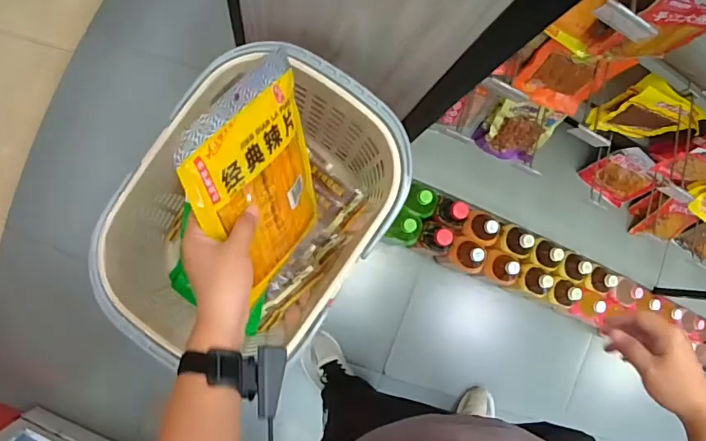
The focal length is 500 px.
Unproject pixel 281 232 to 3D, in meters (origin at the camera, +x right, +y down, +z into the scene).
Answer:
(-0.080, 0.013, 0.563)

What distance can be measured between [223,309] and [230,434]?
0.376 ft

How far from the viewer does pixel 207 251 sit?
0.473 m

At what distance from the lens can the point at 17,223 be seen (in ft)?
5.642

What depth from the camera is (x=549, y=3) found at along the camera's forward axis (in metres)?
0.391

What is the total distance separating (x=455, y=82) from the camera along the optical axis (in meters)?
0.628

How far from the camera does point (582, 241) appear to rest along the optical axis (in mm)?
1320

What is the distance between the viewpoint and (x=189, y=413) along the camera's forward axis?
384 millimetres

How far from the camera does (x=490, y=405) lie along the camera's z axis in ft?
4.419

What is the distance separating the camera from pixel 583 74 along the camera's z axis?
90.5 centimetres

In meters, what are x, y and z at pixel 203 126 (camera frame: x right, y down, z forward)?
(-0.133, -0.085, 0.426)

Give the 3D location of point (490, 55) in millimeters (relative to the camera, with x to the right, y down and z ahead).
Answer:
(146, -187, 523)

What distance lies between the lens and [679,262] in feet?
4.513
